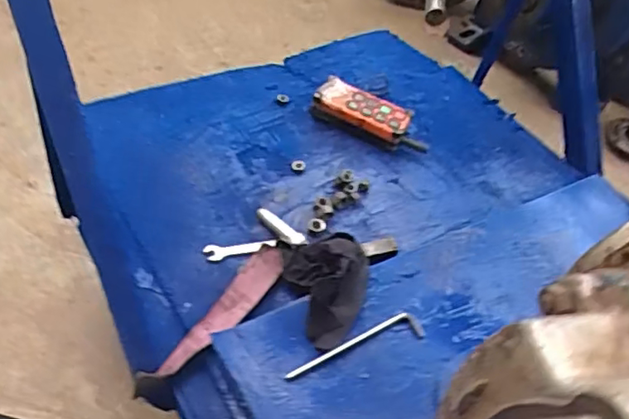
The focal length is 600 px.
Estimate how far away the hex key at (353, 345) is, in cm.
73.7
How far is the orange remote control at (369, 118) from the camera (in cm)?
100.9
